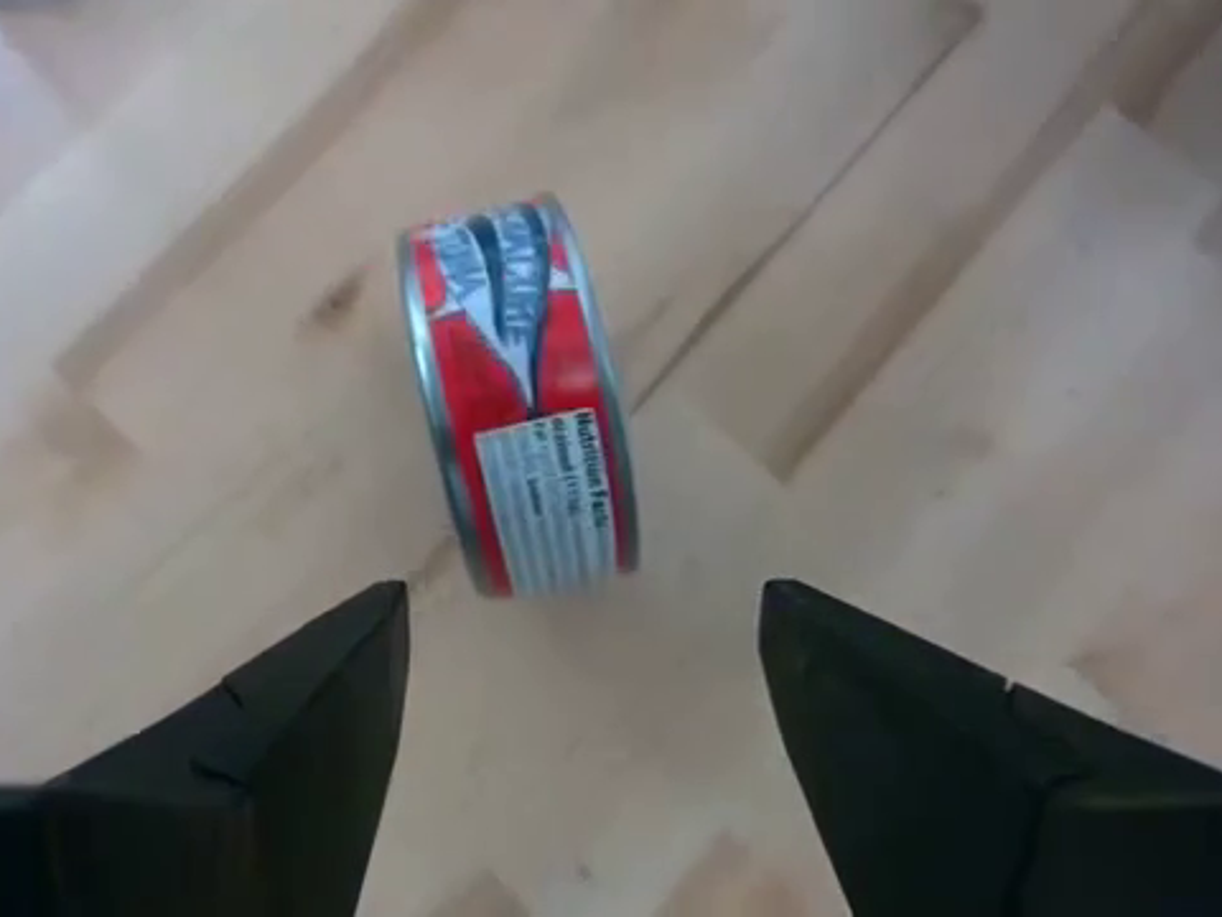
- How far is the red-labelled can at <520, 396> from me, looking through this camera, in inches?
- Roughly 5.7 in from the viewpoint.
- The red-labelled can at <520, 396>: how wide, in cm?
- 3.4 cm or so.
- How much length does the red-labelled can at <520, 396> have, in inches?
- close to 2.9 in
